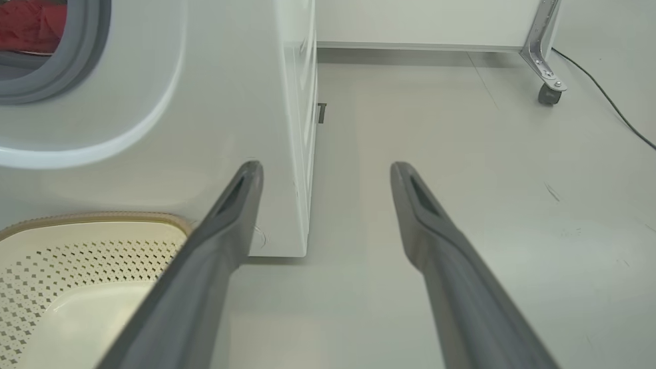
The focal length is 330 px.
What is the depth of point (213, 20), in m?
0.233
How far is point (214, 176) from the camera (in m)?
0.349
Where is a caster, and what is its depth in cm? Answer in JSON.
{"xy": [549, 95], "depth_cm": 76.9}
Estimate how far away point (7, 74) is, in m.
0.307
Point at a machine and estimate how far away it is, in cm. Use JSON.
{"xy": [207, 68], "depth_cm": 26.0}
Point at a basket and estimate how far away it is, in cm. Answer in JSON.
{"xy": [54, 295], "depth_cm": 43.9}
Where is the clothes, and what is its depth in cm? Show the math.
Location: (7, 25)
Edge pixels: (5, 51), (9, 1)
Apparent size = √((9 − 5)² + (51 − 1)²) = 50 px
Actual size ≈ 5.2 cm
Distance = focal length × actual size ÷ apparent size = 330 × 5.2 ÷ 50 = 34.3 cm
